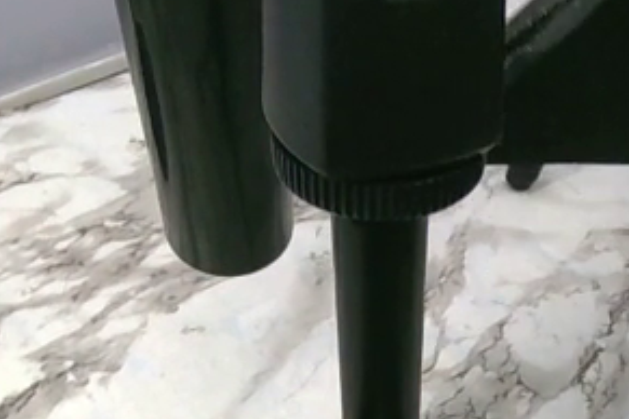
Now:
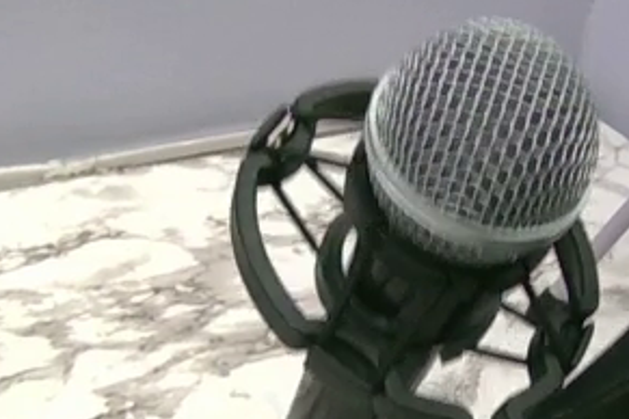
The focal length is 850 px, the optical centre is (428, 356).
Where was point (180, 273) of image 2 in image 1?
[107, 207]
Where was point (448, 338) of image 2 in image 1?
moved
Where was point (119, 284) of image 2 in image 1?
[40, 232]
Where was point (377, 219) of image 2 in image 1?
moved
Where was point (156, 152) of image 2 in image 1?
[65, 80]
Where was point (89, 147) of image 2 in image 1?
out of view
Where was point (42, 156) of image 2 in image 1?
out of view
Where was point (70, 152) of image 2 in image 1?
out of view
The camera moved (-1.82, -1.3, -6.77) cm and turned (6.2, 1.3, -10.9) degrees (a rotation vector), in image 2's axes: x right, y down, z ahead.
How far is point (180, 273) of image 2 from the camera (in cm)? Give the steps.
Same point in image 1: (107, 207)
Lens distortion: small
Without the rotation = (107, 207) rotated by (-6.2, -1.3, 10.9) degrees = (116, 240)
Parallax in x = 116 - 180 = -64 px
Pixels from centre = 116 - 428 = -312 px
Depth = (focal length × move right - pixels from centre × move ahead) / parallax = (850 × (-1.82) - (-312) × (-6.77)) / (-64) = (-1547 - 2112.24) / (-64) = -3659.24 / (-64) = 57.2 cm
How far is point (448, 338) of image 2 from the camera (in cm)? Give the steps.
Same point in image 1: it moved, so can't triangulate
Depth by eye ≈ 19.7 cm
